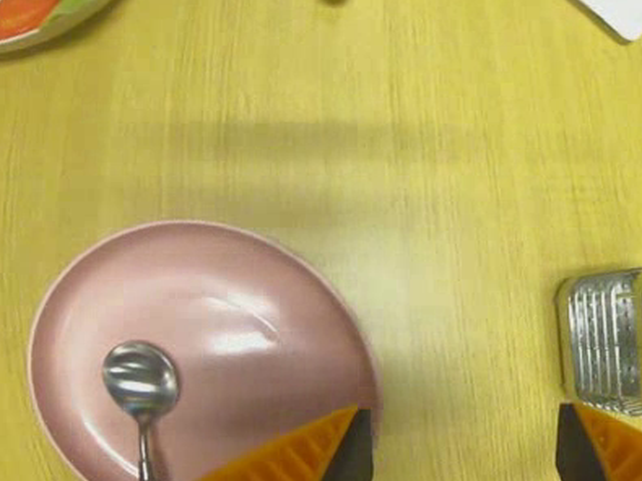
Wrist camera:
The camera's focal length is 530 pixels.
Report the point-to-point distance between the table at (464, 140) and the metal spoon at (140, 402). Give it in metres. Just the number.
0.28

Report the point-to-point distance between point (174, 320) and point (294, 353). Give it in metres. Just the number.
0.07

Report the point-to-point distance between the pink plate at (234, 319) and point (402, 33). Give it in metres. Just the number.
0.26

